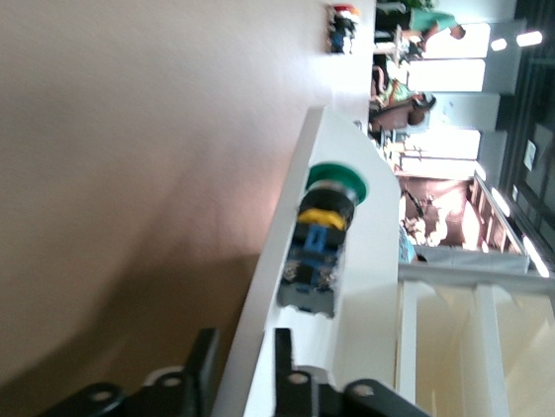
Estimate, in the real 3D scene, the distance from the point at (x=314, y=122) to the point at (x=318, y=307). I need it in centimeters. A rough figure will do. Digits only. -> 13
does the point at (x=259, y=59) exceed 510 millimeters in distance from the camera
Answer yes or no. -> no
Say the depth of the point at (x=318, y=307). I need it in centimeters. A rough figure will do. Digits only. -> 20
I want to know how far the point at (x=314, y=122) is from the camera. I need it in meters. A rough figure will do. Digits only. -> 0.26
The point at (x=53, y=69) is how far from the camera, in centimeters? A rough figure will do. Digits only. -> 14
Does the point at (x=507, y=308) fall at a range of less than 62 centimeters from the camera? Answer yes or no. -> yes
